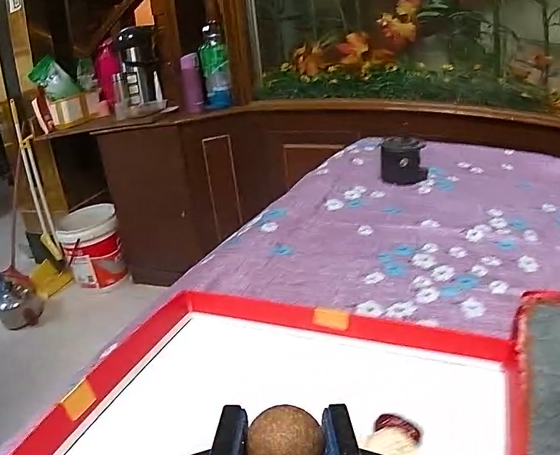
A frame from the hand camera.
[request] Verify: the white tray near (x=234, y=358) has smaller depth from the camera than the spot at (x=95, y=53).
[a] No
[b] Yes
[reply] b
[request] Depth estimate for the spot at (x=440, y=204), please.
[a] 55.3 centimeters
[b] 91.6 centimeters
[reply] a
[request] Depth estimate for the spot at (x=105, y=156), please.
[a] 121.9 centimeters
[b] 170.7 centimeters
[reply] b
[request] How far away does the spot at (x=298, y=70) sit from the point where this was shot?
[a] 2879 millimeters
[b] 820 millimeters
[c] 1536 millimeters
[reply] c
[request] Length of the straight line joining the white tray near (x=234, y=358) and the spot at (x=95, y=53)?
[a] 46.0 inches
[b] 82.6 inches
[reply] b
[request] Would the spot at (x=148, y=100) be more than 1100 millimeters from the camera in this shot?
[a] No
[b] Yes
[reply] b
